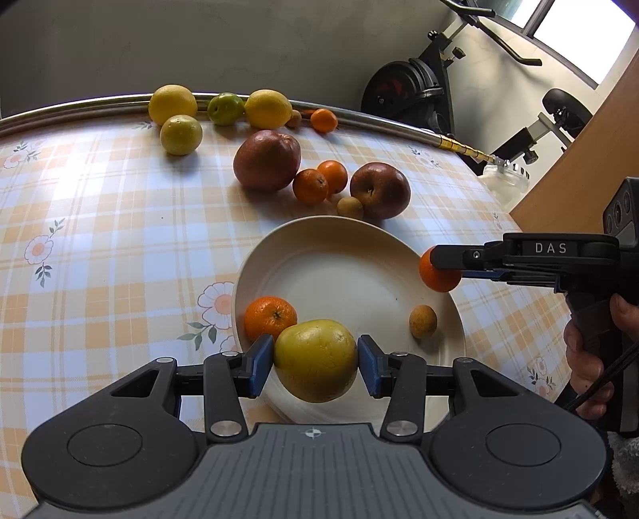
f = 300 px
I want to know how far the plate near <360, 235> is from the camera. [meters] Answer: 0.279 m.
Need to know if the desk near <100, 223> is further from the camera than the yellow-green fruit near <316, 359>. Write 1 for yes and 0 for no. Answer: 1
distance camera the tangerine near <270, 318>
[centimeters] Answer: 18.5 cm.
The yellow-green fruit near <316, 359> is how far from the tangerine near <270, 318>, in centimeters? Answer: 6.7 cm.
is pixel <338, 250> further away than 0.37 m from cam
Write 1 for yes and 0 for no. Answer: 0
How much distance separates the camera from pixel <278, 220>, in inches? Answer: 11.1 in.
